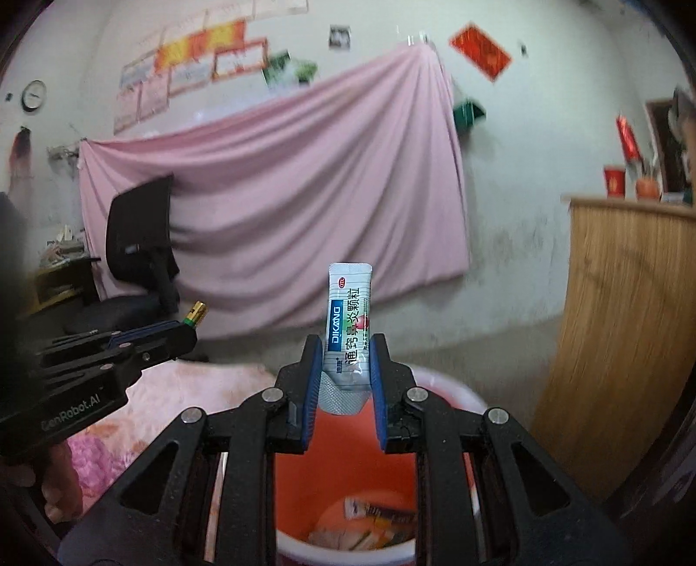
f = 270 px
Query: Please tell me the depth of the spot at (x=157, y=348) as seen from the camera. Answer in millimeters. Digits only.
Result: 107
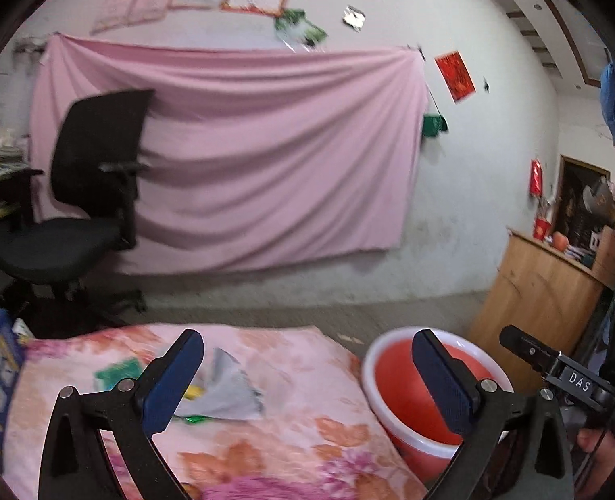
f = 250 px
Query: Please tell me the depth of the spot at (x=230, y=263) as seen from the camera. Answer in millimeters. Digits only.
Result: 1013
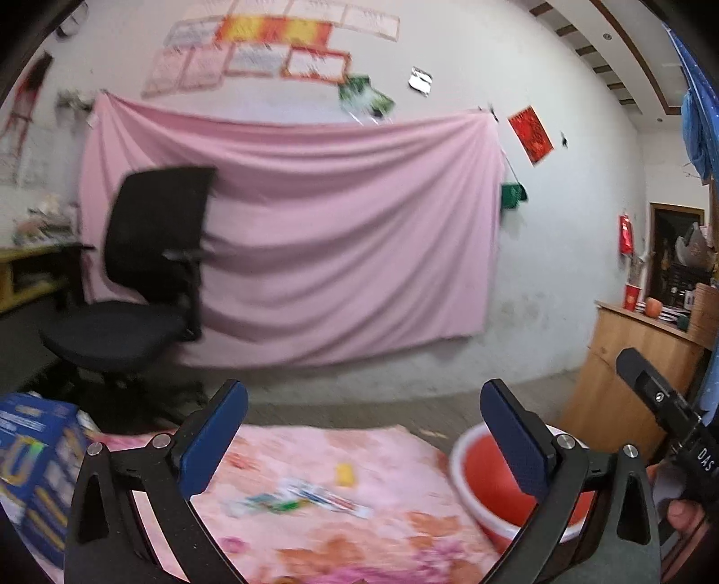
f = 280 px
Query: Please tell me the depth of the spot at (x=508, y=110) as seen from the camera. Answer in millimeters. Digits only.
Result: 1115
